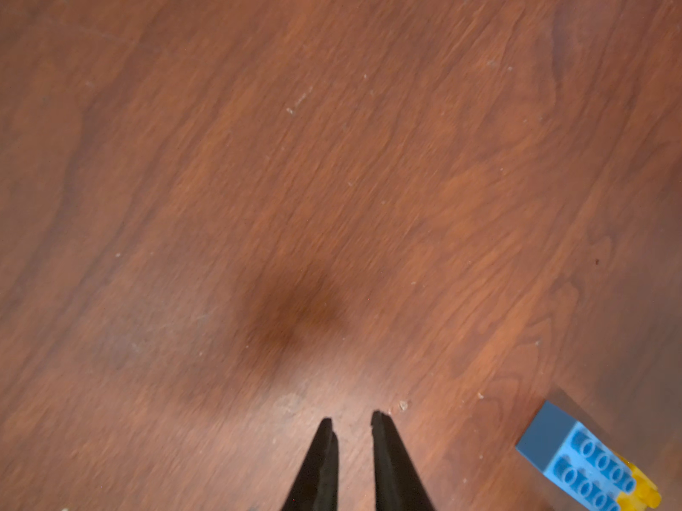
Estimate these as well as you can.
### How far from the camera would you say the blue brick at (574, 456) is in mm? Roughly is fine. Say it as you would aloud.
One hundred forty millimetres

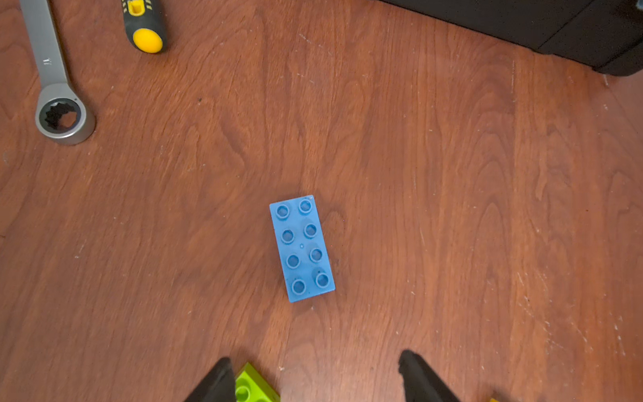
### How far from the camera would you say the long blue brick at (302, 248) is in mm? Roughly is fine. Say it as you would aloud.
One hundred seventy-eight millimetres

